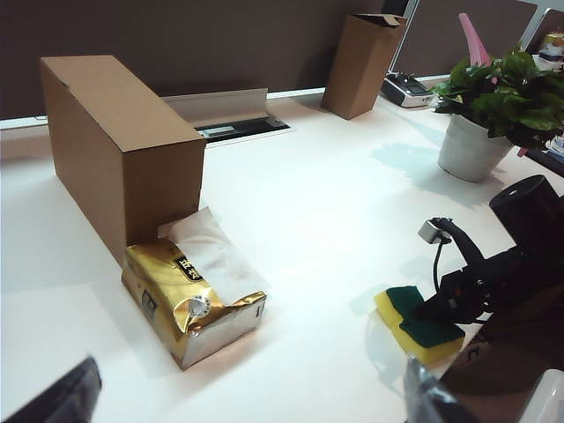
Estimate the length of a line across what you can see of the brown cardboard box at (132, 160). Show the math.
Actual span ≈ 25.1 cm
Edge pixels: (61, 57), (174, 220)
Apparent span = sqrt((174 - 61)^2 + (220 - 57)^2) = 198 px
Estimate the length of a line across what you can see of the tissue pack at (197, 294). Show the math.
Actual span ≈ 13.9 cm
Edge pixels: (161, 238), (230, 343)
Apparent span = sqrt((230 - 161)^2 + (343 - 238)^2) = 126 px
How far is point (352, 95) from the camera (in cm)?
103.9
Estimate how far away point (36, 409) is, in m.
0.075
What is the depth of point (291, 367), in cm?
43.6
